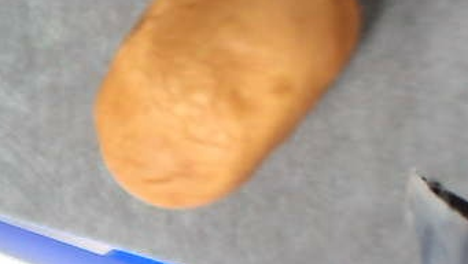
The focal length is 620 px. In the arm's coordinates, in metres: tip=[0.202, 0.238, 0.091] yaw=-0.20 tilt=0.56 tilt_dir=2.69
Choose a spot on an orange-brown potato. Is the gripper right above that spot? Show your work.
Orange-brown potato: pixel (234, 50)
Where the gripper would land: (286, 134)
Error right in the image ~ -0.012 m
Error up in the image ~ 0.024 m
Image right, in the arm's axes = (cos(yaw), sin(yaw)) = (cos(-0.20), sin(-0.20)) = (0.980, -0.199)
Image up, in the arm's axes = (-sin(yaw), cos(yaw)) = (0.199, 0.980)
Move = error right * image right + error up * image up = -0.012 * (0.980, -0.199) + 0.024 * (0.199, 0.980) = (-0.007, 0.026) m
New position = tip + move = (0.202, 0.238) + (-0.007, 0.026) = (0.195, 0.264) m
Distance to move = sqrt((-0.007)**2 + 0.026**2) = 0.027 m
Lined up (within 0.02 m)? 0.027 >= 0.02, so no
